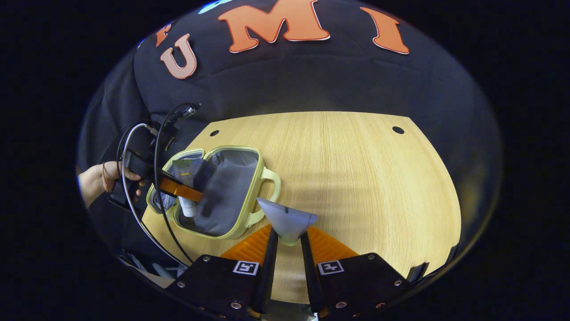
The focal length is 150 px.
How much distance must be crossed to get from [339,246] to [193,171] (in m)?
0.430

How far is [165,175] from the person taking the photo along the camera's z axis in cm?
18.5

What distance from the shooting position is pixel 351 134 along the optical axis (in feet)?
1.584

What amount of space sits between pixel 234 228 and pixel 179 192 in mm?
133

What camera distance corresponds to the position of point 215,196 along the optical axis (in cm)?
37.8

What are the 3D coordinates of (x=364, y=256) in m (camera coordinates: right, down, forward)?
(0.052, 0.068, 0.065)

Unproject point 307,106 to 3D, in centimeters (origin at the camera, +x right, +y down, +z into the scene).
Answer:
(9.7, -29.3, 59.5)

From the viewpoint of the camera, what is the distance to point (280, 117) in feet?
2.148

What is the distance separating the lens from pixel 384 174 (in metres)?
0.343

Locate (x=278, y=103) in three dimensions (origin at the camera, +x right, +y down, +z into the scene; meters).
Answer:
(-0.032, -0.314, 0.604)

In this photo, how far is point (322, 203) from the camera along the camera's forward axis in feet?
1.084

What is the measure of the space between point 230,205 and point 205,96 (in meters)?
0.637

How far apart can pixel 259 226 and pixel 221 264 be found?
271 mm

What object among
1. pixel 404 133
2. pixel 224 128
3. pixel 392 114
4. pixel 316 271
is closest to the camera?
pixel 316 271

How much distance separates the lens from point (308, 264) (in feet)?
0.239

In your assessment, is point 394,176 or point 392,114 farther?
point 392,114

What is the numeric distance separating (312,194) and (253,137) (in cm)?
37.4

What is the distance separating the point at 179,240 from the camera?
290 mm

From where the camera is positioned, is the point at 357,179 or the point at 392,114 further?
the point at 392,114

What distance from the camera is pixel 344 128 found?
514mm

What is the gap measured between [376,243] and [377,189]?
160mm

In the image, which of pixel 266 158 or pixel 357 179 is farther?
pixel 266 158

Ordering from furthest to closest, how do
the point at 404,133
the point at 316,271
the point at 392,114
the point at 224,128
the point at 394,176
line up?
1. the point at 224,128
2. the point at 392,114
3. the point at 404,133
4. the point at 394,176
5. the point at 316,271
